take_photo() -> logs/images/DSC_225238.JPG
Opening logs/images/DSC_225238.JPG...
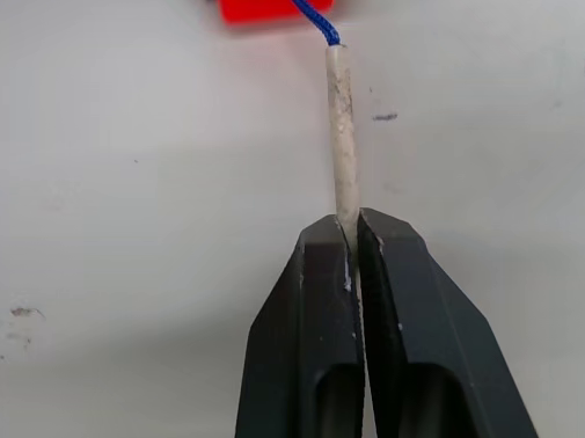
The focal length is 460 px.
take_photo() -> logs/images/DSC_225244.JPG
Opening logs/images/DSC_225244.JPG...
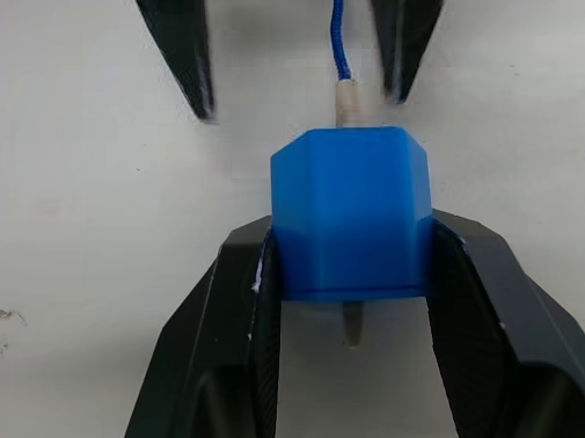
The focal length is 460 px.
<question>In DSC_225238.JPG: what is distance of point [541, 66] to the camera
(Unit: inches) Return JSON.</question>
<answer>{"result_in": 4.4}</answer>
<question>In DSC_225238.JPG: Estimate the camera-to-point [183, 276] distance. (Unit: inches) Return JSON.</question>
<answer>{"result_in": 4.0}</answer>
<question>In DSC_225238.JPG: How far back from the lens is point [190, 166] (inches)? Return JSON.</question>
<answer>{"result_in": 4.2}</answer>
